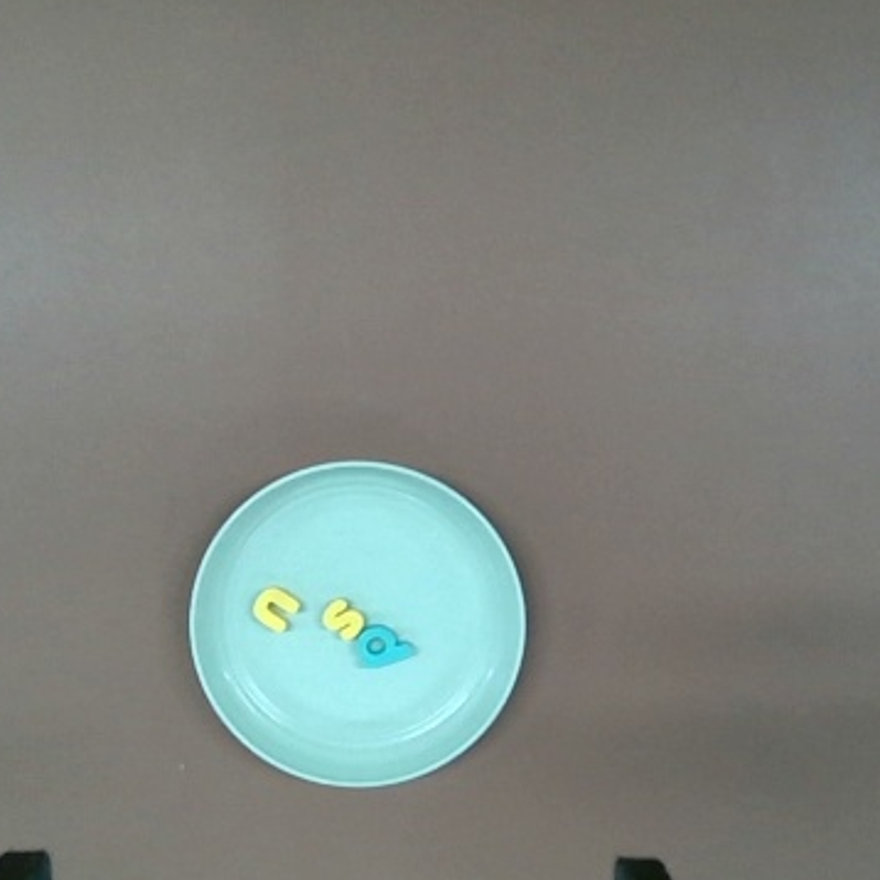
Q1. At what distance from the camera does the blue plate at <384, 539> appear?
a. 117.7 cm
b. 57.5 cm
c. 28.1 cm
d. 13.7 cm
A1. b.

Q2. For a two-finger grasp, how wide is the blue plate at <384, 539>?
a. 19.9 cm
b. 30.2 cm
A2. a.

